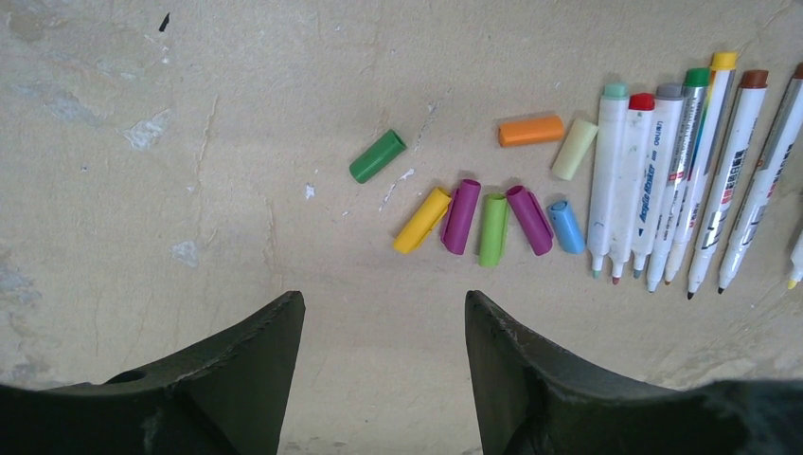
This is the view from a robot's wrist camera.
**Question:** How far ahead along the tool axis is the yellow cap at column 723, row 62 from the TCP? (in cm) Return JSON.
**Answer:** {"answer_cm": 10.6}

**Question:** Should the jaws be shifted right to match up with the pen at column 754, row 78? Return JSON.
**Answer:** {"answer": true}

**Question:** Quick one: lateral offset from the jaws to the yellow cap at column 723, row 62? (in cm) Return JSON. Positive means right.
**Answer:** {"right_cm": 15.7}

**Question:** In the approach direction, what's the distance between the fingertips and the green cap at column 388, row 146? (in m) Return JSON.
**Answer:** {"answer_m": 0.087}

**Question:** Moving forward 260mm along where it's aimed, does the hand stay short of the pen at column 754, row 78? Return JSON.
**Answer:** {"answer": false}

